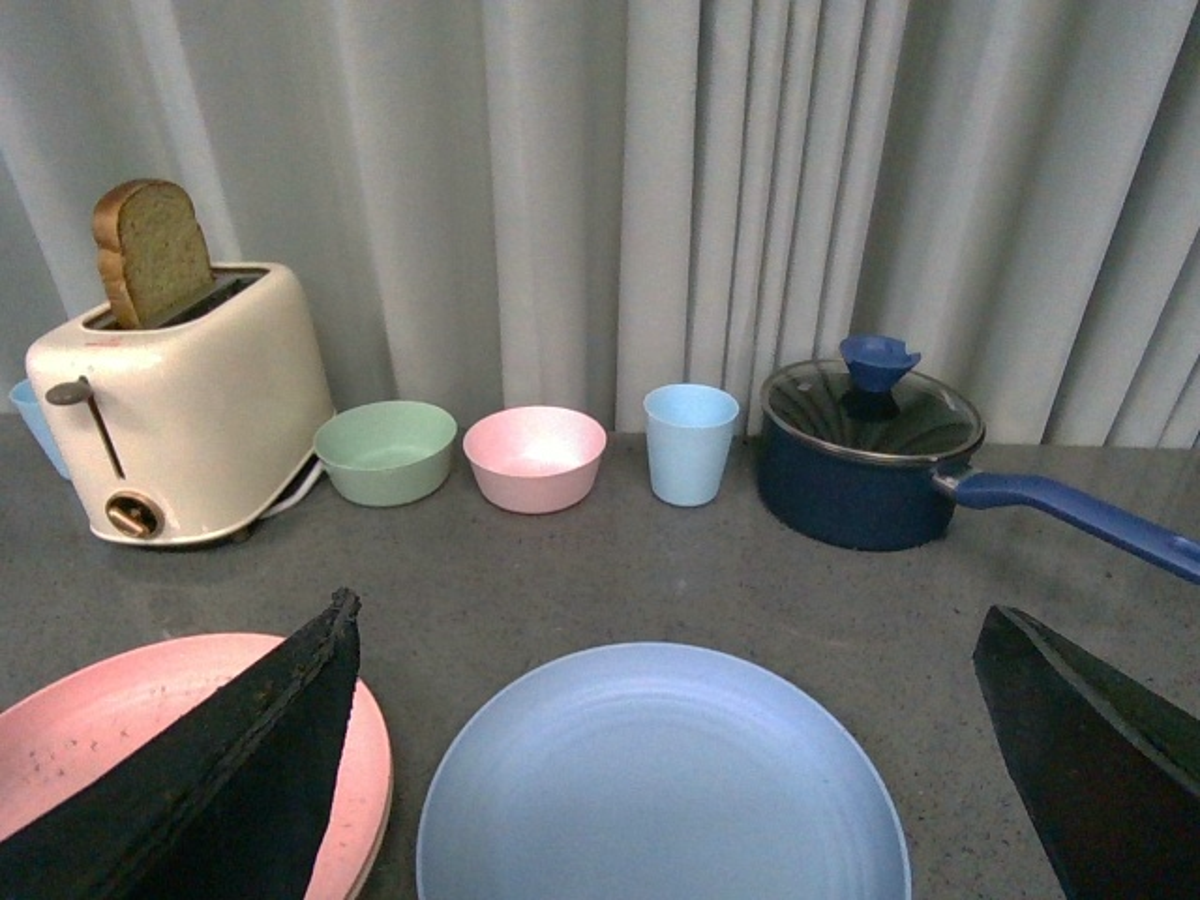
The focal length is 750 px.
The real width of the green bowl is roughly 10.8 centimetres.
